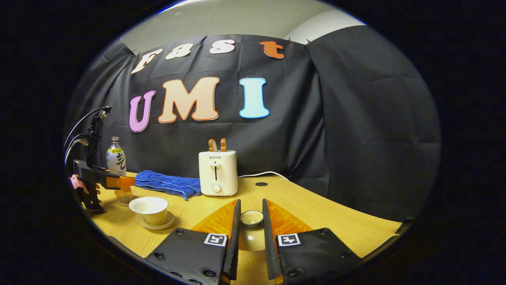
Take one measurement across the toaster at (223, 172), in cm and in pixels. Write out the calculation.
Physical size ≈ 13.0 cm
Opposite edges: (199, 174), (237, 172)
Size in pixels = sqrt((237 - 199)^2 + (174 - 172)^2) = 38 px
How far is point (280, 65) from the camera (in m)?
0.739
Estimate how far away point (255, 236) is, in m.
0.090
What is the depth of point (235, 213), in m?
0.107
